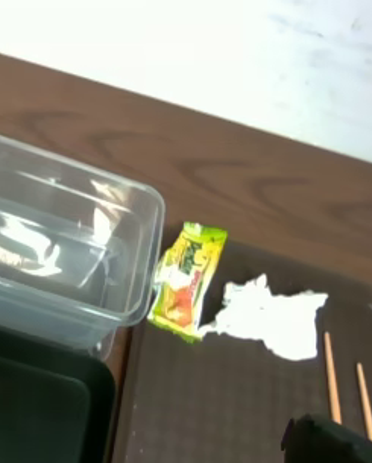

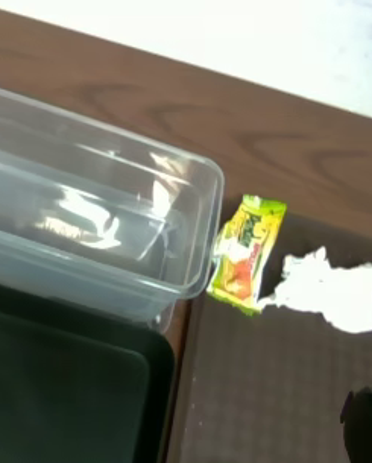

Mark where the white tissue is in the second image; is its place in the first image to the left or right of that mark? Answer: Left.
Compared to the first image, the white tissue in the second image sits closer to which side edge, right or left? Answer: Right.
